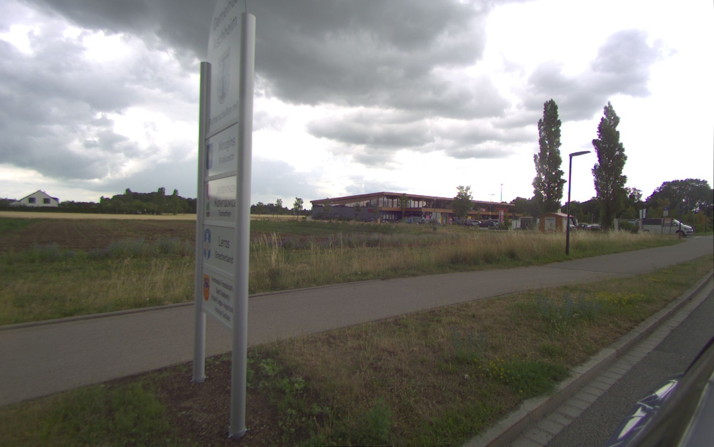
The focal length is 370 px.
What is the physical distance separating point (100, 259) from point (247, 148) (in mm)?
14952

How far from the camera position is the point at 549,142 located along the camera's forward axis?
5047 centimetres

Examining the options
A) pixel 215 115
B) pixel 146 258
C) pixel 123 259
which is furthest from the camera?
pixel 146 258

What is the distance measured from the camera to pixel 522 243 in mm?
13776

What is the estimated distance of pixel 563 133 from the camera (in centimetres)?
4954

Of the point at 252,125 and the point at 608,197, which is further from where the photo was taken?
the point at 608,197

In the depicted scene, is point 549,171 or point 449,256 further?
point 549,171

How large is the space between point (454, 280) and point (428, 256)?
7.65 ft

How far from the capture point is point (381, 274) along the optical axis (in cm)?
896

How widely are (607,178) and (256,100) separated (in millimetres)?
52419

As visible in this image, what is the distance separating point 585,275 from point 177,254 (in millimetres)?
14988

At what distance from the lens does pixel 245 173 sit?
2.25m

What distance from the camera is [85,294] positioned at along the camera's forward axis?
714 centimetres

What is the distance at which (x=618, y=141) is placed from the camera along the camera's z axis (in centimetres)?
4349

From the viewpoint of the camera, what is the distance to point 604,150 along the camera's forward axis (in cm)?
4426

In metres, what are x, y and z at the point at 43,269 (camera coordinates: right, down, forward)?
(-8.89, 1.40, 10.62)

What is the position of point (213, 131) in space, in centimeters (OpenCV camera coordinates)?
(-113, -69, 302)

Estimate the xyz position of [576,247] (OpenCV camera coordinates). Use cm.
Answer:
(1013, 123, 1663)

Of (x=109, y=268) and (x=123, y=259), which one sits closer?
(x=109, y=268)

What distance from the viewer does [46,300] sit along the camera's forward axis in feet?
21.9

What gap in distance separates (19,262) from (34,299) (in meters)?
7.98

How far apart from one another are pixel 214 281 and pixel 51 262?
9.40m

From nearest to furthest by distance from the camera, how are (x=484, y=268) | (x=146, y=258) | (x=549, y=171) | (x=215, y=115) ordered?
(x=215, y=115) → (x=484, y=268) → (x=146, y=258) → (x=549, y=171)
